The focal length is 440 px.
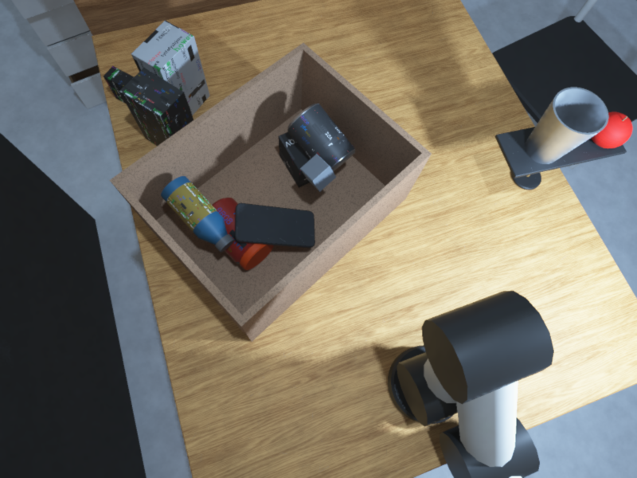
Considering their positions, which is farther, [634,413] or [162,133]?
[634,413]

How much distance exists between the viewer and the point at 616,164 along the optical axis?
1904 millimetres

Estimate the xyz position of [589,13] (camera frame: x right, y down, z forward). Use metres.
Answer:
(1.365, -1.137, 2.205)

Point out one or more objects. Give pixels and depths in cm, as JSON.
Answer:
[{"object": "bottle", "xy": [197, 213], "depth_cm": 69.6}, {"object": "phone", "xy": [274, 225], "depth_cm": 74.8}, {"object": "box", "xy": [156, 106], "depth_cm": 73.3}]

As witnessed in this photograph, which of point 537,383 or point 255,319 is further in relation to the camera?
point 537,383

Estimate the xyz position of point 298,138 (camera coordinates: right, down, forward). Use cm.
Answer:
(-3.4, -17.6, 76.5)

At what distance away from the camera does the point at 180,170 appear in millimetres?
753

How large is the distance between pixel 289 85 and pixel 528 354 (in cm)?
60.9

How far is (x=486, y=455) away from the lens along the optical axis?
0.572 m

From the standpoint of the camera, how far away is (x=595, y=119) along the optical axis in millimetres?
686

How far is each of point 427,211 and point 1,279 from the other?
905 millimetres

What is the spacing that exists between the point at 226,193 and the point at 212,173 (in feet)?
0.158

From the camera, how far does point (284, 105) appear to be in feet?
2.808

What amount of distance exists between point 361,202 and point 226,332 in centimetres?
34.8

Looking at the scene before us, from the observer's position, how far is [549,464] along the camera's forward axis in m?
1.477

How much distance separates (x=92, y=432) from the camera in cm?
113.0

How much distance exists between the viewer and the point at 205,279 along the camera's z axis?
0.613 metres
